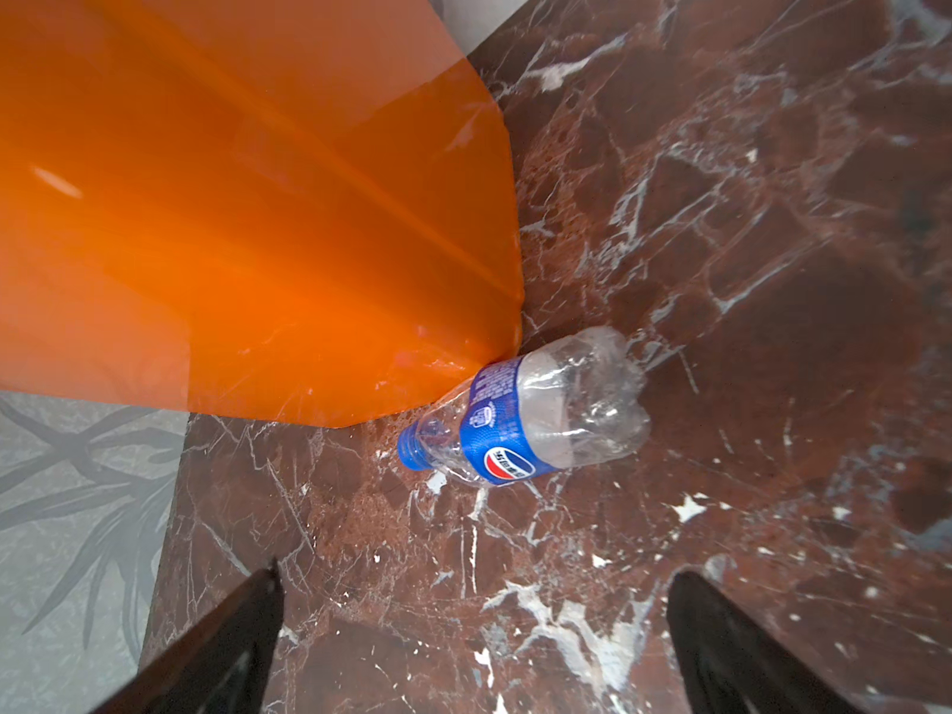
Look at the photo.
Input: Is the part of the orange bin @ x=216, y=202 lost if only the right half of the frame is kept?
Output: yes
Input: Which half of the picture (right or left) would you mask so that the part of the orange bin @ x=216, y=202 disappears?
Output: left
